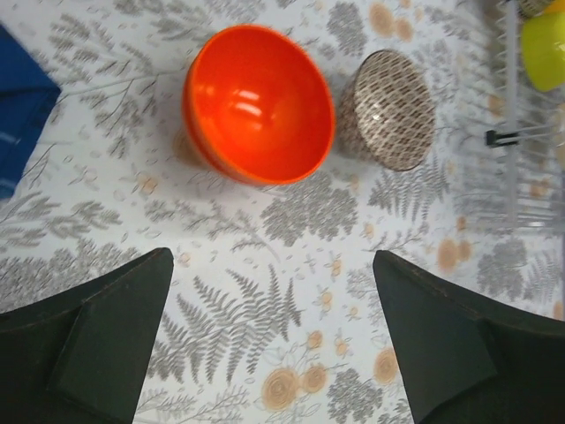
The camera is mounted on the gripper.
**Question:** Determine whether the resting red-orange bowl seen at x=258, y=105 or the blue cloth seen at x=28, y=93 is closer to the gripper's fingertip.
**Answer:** the resting red-orange bowl

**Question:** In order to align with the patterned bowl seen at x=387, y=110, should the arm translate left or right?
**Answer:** right

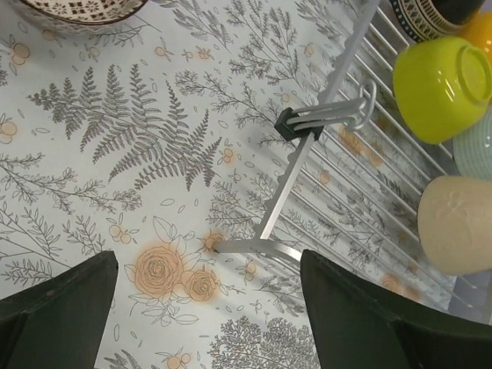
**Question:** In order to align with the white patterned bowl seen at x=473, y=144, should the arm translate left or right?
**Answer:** right

